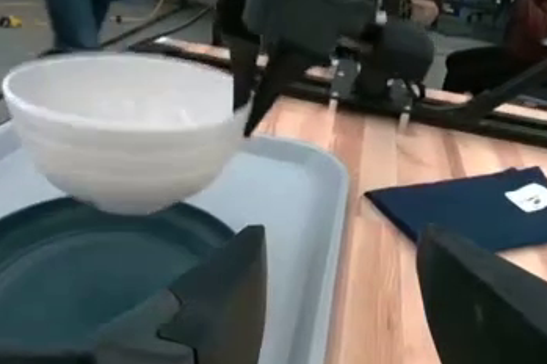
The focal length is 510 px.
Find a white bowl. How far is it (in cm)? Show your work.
Location: (124, 129)
Edge pixels: (16, 133), (240, 133)
Size in pixels = 240 − 16 = 224 px
True size ≈ 11.9 cm
Distance from the camera = focal length × true size / size in pixels = 510 × 11.9 / 224 = 27.1 cm
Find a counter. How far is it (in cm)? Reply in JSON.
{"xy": [392, 196], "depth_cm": 53.6}
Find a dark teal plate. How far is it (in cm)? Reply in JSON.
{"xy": [73, 287], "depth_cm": 34.5}
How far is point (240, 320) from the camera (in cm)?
7.7
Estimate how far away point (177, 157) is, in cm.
27.5
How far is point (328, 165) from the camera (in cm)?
56.0
